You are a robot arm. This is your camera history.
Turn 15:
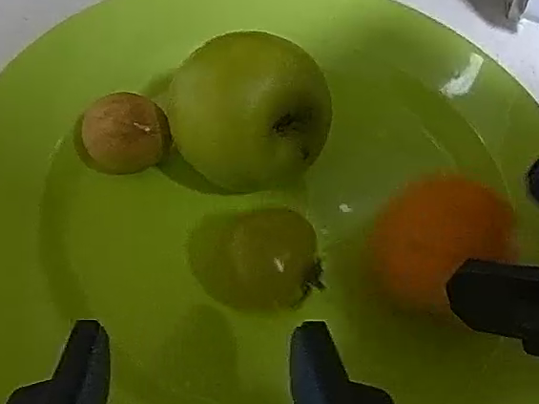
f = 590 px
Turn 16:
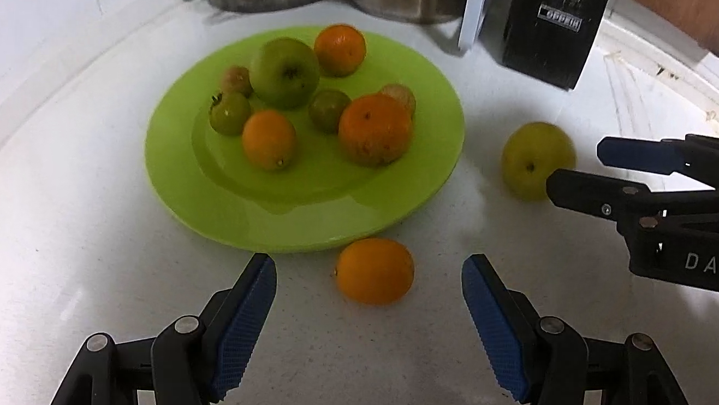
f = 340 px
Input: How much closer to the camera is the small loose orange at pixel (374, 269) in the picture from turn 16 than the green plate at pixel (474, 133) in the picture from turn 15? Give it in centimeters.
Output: 6.2 cm
